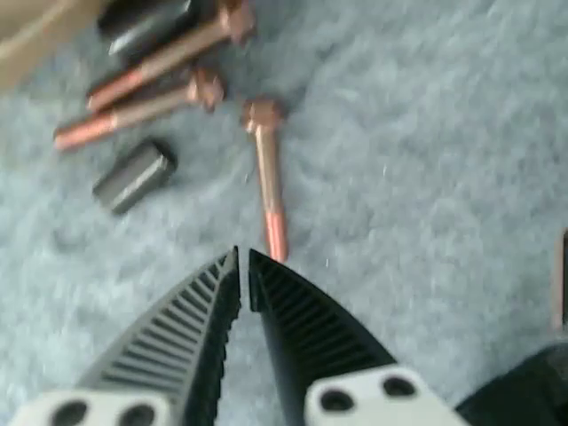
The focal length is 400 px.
Input: Measure the width of the dark sleeve @ (132, 177) from the image. Give it in centimeters.
Output: I'd put it at 1.8 cm.
Input: Guess how far the dark sleeve @ (132, 177) is from the lens. Give it in centimeters.
Output: Its depth is about 17.2 cm.
Input: From this vantage point, how far off is the copper bolt @ (265, 169)? Give it in centimeters.
Output: I'd estimate 17.1 cm.
Input: Calculate the distance from the dark sleeve @ (132, 177) to the copper bolt @ (265, 169). Give it in centimeters.
Output: It comes to 5.7 cm.
